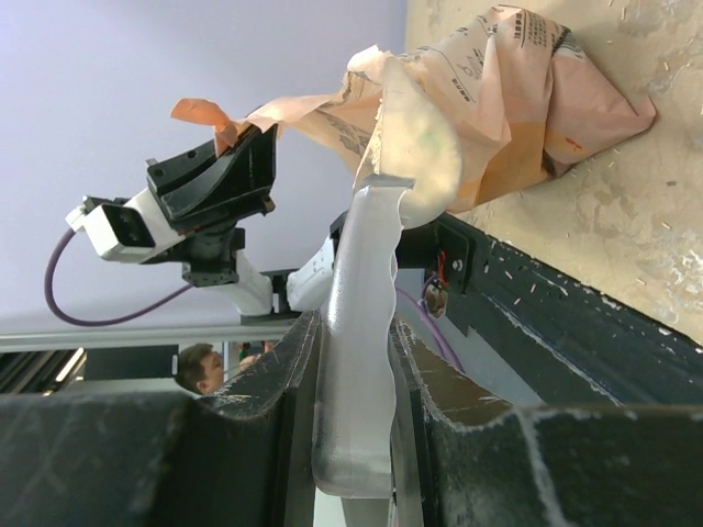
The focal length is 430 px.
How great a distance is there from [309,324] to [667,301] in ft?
0.800

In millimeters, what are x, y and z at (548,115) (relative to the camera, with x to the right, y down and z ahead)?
(131, -108, 299)

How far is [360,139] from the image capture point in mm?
300

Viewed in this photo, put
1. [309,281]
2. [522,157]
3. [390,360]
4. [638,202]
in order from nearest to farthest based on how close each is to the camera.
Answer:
1. [390,360]
2. [638,202]
3. [522,157]
4. [309,281]

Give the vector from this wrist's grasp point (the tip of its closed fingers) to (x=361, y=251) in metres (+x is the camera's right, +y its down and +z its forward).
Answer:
(0.002, -0.024, 0.001)

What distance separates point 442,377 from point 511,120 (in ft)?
0.852

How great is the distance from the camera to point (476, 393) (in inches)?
3.14

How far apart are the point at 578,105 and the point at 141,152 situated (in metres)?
0.700

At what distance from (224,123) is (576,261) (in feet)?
0.940

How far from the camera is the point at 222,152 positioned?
13.88 inches

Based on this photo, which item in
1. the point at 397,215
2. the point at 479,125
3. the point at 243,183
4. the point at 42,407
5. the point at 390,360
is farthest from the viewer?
the point at 243,183

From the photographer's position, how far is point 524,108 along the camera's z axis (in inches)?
11.54

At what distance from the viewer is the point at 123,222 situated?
1.152ft

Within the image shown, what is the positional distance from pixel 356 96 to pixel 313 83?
53.2 centimetres

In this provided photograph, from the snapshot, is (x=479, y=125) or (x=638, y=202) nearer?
(x=479, y=125)

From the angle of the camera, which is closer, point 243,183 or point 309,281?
point 243,183

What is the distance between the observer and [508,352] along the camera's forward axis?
0.429 meters

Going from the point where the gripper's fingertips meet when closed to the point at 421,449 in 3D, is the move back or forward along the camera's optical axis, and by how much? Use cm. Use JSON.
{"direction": "back", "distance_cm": 8.5}

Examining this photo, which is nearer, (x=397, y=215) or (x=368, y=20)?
(x=397, y=215)

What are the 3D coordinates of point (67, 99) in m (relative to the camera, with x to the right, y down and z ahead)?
(-0.477, -0.279, 0.695)

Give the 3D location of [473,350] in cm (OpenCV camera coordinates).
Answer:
(13.2, 9.3, 50.0)

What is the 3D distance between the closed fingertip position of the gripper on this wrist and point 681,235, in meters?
0.221

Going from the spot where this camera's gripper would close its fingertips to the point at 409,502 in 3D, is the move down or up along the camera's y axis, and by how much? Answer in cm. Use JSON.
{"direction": "down", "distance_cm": 2.6}

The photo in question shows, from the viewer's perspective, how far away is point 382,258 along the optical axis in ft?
0.489

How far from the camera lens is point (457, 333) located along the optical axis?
0.544 meters

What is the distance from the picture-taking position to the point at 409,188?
0.175 m

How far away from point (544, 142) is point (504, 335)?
0.201 m
